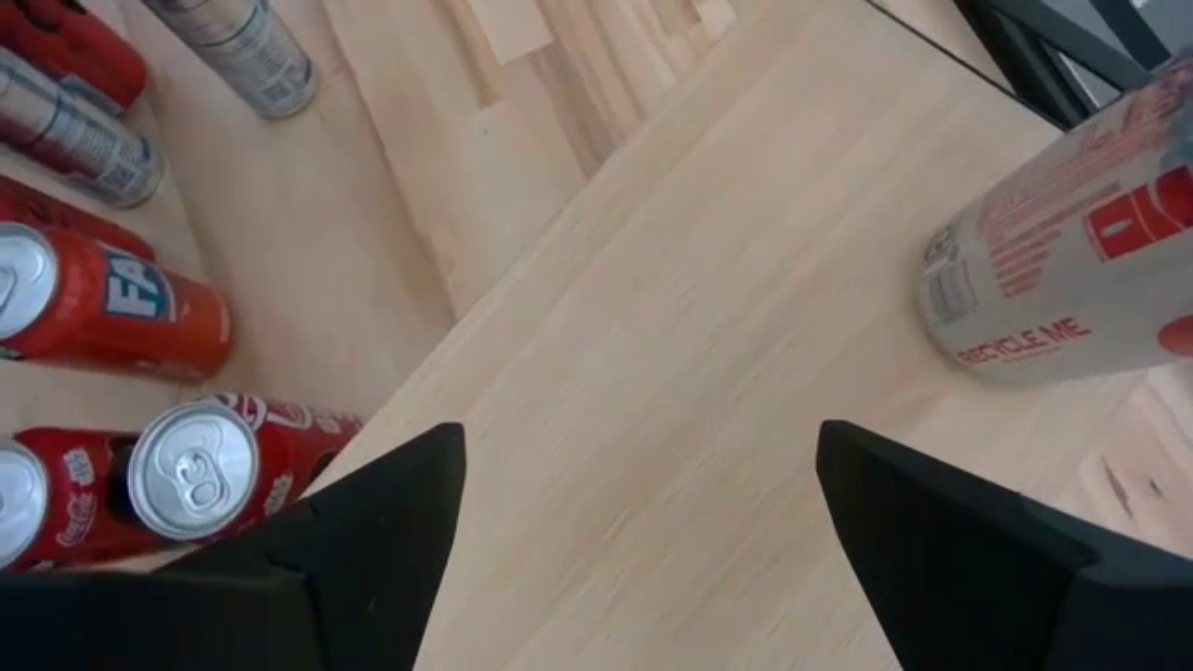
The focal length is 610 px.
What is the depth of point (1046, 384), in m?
0.21
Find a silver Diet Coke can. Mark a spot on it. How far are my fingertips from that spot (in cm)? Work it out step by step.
Where the fingertips would meet: at (650, 442), depth ≈ 10.9 cm
Silver Diet Coke can: at (56, 127), depth ≈ 33.3 cm
Ahead = object depth - fingertip depth = 33.3 - 10.9 = 22.4 cm
Right of the fingertips ≈ -30.9 cm
Down from the fingertips ≈ -13.7 cm
Total distance = √(ahead² + right² + down²) = √(22.4² + (-30.9)² + (-13.7)²) = 40.5 cm
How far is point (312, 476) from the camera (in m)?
0.27
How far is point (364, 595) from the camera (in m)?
0.07
